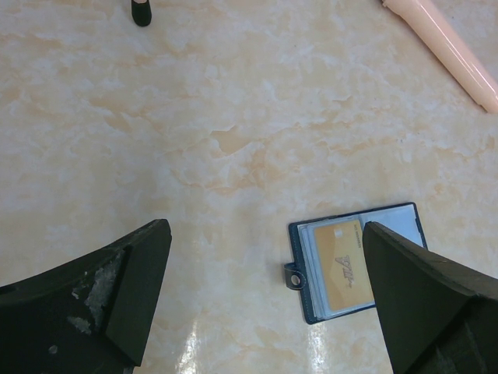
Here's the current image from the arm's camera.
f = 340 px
- gripper pushed 20 centimeters where it points... still short of the gold card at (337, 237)? True or false?
- False.
- In this image, how far are the gripper's fingertips from the card holder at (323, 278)?
- 21.5 centimeters.
- Could you work out how far sideways the hand has to go to line up with the gold card?
- Right by 7.7 centimeters.
